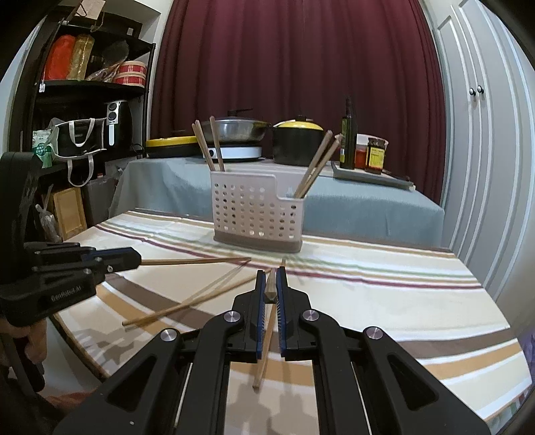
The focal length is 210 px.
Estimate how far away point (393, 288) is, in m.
0.285
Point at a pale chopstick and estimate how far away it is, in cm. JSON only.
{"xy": [327, 136], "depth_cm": 26.3}
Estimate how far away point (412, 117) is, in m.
0.755
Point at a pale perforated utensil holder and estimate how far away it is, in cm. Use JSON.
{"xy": [251, 216], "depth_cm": 38.9}
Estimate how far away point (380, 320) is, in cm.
22.3
